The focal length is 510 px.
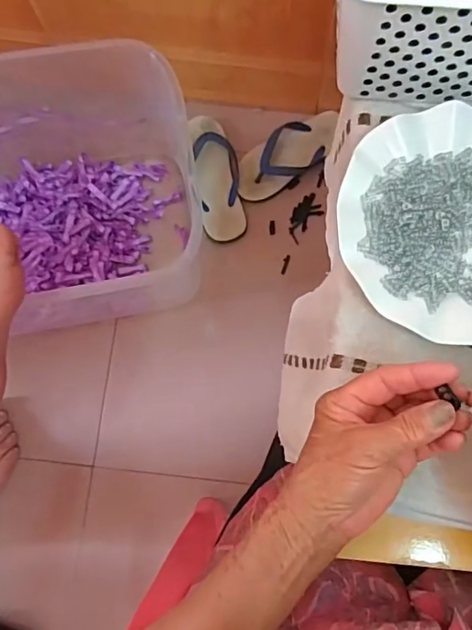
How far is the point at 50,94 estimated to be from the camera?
3.288 ft

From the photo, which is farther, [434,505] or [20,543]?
[20,543]

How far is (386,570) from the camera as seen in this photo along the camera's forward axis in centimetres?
39.1

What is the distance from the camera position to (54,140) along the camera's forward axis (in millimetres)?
962

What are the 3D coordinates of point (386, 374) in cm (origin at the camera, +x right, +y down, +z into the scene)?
(9.8, 3.9, 31.8)

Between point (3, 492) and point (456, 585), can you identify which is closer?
point (456, 585)

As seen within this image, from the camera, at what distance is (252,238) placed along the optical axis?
3.025 ft

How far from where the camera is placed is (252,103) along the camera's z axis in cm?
96.0

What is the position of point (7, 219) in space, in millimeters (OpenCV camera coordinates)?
(-385, -159, 914)

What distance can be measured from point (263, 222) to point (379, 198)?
0.542 meters

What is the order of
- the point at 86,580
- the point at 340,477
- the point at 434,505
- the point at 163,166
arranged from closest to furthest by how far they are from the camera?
the point at 340,477 < the point at 434,505 < the point at 86,580 < the point at 163,166

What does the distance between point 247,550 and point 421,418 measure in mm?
137

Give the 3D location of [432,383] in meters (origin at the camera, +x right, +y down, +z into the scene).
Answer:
(0.123, 0.043, 0.303)

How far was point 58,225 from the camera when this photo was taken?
888 mm

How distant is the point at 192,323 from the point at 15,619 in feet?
1.808

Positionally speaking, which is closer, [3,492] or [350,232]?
[350,232]

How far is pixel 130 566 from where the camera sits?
801mm

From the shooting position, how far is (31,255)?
883mm

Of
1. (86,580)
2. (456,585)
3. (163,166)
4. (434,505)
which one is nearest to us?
(434,505)

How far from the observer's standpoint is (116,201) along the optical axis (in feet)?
3.036

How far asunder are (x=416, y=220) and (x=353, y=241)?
5.3cm

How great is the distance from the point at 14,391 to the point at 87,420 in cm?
13.1

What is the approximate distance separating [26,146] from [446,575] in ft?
3.094
